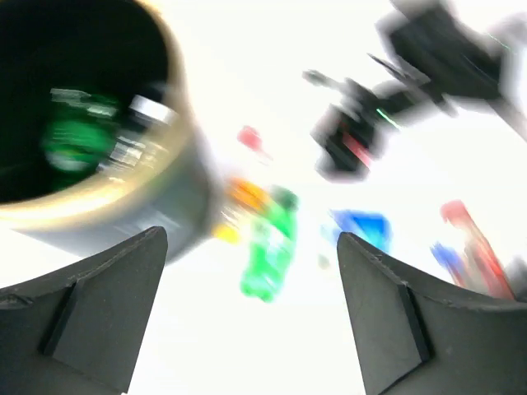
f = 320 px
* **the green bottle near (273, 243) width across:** 2.3 inches
